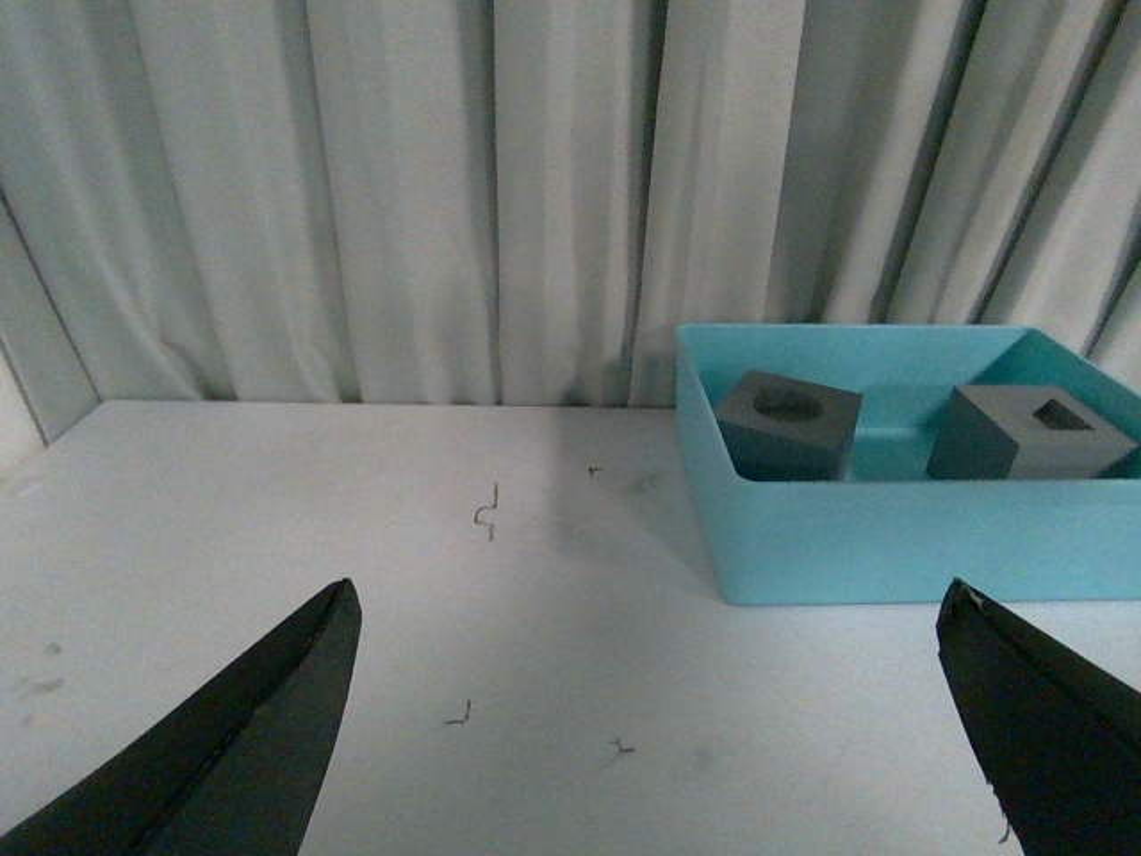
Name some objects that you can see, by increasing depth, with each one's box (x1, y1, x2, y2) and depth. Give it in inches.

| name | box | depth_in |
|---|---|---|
| dark gray block | [715, 371, 861, 482] | 19.4 |
| dark gray block | [927, 385, 1137, 480] | 20.1 |
| gray curtain | [0, 0, 1141, 439] | 22.4 |

